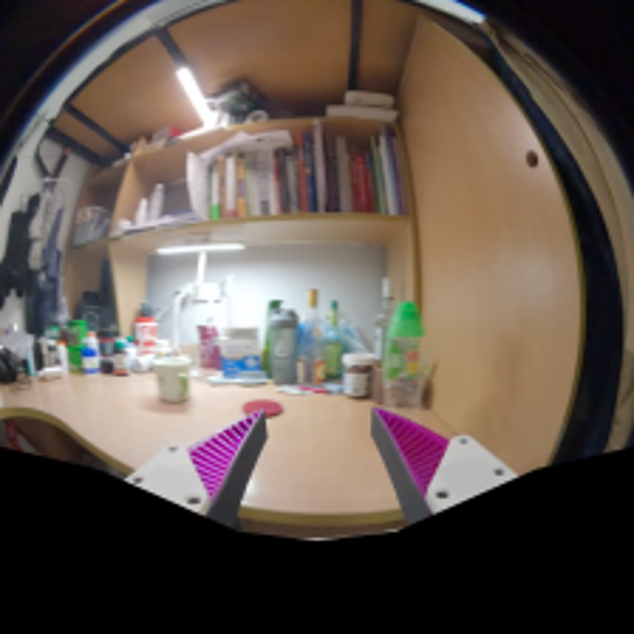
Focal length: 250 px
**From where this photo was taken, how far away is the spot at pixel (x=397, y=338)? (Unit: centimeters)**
31.6 cm or so.

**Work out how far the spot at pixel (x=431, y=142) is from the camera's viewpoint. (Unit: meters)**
Close to 0.419 m.

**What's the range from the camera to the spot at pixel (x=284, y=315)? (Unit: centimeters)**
The depth is 68.9 cm.

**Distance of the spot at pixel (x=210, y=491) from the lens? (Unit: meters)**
0.068 m or so.

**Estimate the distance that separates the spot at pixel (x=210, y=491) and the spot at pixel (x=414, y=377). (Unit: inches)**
About 11.5 in.

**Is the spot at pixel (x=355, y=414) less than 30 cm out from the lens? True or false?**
False.

